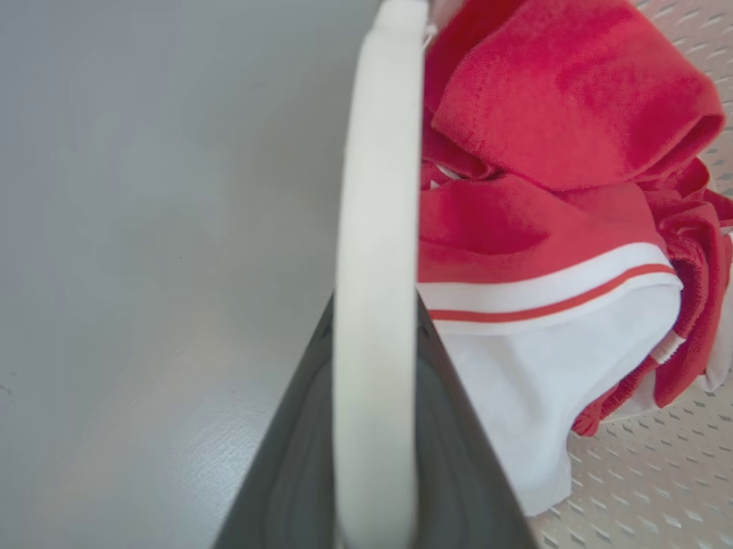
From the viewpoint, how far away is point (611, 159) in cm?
13.1

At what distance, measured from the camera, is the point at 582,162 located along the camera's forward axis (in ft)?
0.425

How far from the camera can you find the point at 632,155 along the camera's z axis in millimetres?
130

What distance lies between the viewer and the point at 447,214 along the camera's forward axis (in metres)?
0.135
